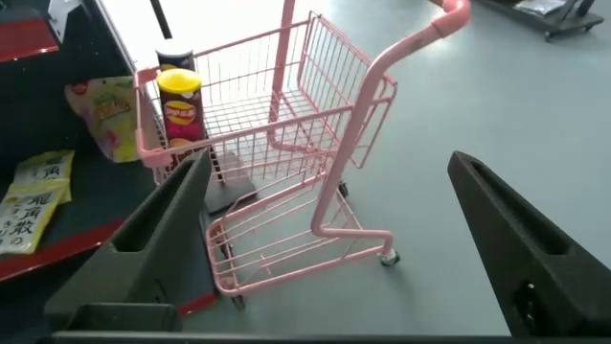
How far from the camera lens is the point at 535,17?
2408mm

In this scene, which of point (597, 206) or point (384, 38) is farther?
point (384, 38)

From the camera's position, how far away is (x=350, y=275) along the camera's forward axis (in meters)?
1.161

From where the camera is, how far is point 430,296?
111.8 cm

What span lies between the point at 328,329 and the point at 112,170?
79.7 centimetres

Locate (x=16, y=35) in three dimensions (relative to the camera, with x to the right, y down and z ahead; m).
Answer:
(-0.367, -0.173, 0.396)

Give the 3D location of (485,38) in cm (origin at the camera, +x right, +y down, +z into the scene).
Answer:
(133.3, -99.1, 232.4)

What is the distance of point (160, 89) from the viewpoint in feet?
1.618

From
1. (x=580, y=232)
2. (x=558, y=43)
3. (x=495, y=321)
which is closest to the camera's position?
(x=495, y=321)

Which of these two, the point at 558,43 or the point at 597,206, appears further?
the point at 558,43

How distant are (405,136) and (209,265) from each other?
1.140 meters

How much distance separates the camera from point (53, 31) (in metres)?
0.404

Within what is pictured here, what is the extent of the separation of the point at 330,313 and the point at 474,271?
0.570 meters

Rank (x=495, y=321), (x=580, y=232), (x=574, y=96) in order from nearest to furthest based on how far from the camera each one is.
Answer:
(x=495, y=321)
(x=580, y=232)
(x=574, y=96)

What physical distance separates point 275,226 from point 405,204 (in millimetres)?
571

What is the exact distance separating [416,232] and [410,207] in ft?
0.390

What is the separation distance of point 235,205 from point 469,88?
5.151ft

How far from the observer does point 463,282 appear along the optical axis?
1.152 meters

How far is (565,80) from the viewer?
6.561ft

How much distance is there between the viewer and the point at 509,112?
1.779 m

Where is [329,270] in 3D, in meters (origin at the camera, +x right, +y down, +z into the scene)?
(0.090, 0.368, 1.171)

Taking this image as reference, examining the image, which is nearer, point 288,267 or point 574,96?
point 288,267

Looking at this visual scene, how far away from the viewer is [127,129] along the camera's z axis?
2.479ft
